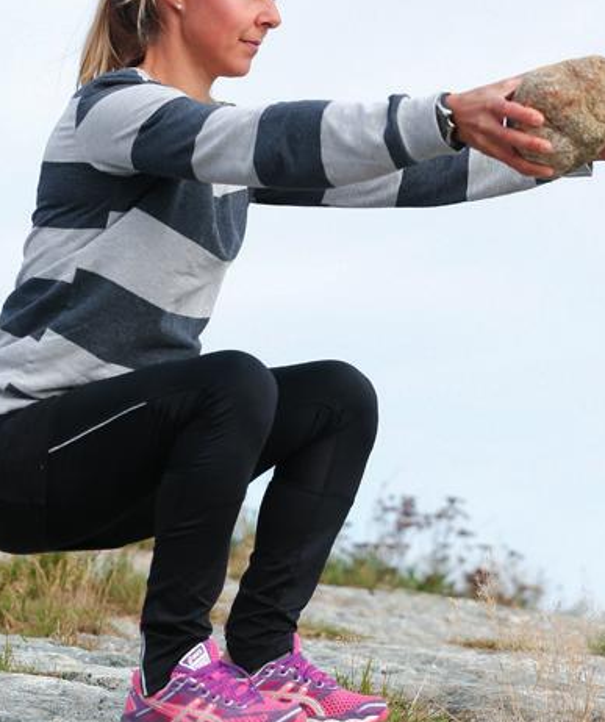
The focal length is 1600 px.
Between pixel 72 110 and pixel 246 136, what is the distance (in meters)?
0.69

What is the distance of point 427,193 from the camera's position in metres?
4.18

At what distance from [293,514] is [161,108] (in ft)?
3.39

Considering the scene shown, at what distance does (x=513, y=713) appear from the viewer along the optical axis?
4752 millimetres

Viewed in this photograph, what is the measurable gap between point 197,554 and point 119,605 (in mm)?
4016

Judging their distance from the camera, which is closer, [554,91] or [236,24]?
[554,91]

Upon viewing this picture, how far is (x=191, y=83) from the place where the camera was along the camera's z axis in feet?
13.2

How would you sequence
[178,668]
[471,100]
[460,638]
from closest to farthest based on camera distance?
1. [471,100]
2. [178,668]
3. [460,638]

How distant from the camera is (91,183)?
3788mm

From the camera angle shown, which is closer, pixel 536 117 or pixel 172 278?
pixel 536 117

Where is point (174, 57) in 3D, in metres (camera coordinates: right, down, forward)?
(-0.32, -0.76, 4.01)

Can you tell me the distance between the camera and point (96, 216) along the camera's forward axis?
149 inches

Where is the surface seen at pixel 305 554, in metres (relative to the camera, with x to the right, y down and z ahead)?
(0.01, 0.47, 3.92)

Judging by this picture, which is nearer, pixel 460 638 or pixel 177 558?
pixel 177 558

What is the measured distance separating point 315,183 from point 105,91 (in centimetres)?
72

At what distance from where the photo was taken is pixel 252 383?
355cm

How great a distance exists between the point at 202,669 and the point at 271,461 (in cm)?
55

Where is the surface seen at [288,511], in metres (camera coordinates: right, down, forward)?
(-0.03, 0.37, 3.89)

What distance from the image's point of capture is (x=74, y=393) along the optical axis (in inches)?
145

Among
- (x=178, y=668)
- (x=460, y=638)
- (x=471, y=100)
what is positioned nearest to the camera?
(x=471, y=100)

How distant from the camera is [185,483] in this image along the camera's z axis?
354 cm

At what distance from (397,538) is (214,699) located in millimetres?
6840

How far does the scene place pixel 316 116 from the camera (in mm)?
3247
